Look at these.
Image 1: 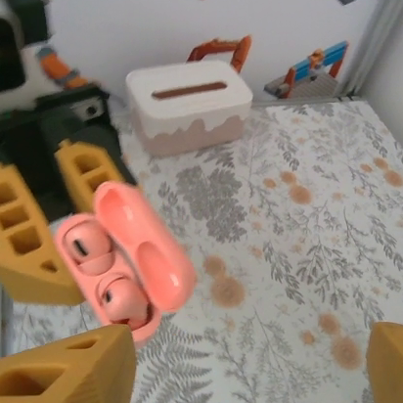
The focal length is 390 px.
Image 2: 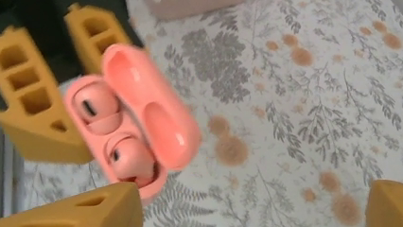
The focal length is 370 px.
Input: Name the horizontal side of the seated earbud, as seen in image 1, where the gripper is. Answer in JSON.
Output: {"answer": "right"}
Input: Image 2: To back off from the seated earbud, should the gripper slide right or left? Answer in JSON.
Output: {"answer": "right"}
